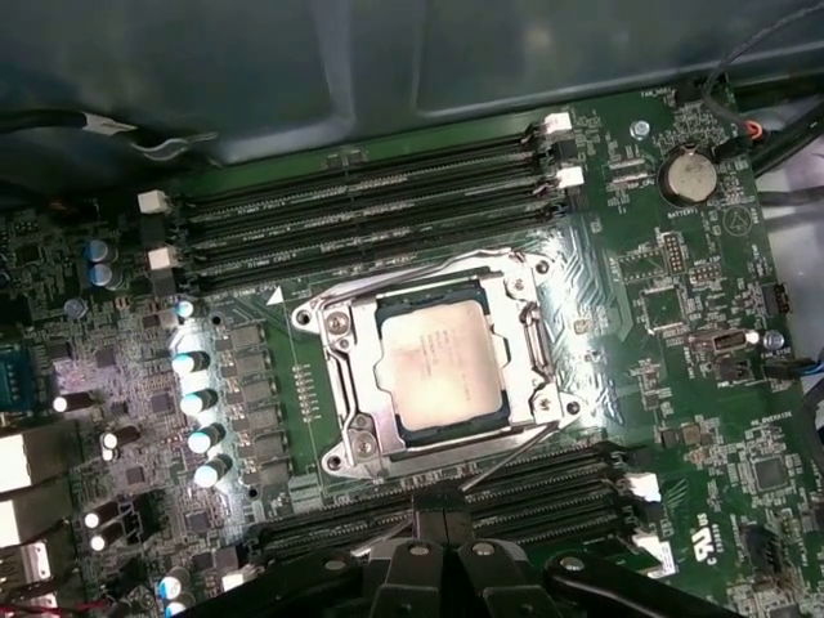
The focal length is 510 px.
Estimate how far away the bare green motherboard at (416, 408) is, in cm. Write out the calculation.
True size: about 27.6 cm
Opposite edges: (79, 469), (785, 342)
Apparent size = sqrt((785 - 79)^2 + (469 - 342)^2) = 717 px
Depth = focal length * true size / apparent size = 510 * 27.6 / 717 = 19.6 cm
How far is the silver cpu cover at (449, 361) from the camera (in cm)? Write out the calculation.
True size: about 8.2 cm
Opposite edges: (333, 389), (546, 339)
Apparent size = sqrt((546 - 333)^2 + (389 - 339)^2) = 219 px
Depth = focal length * true size / apparent size = 510 * 8.2 / 219 = 19.1 cm
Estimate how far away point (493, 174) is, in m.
0.196
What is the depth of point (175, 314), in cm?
18.8
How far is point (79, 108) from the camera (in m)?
0.142
